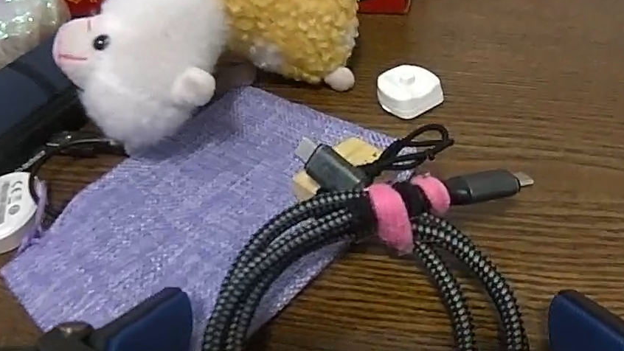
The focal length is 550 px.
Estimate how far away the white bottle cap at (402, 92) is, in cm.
24.1
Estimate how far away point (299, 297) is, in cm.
16.8
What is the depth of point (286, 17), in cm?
22.4
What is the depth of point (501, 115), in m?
0.237
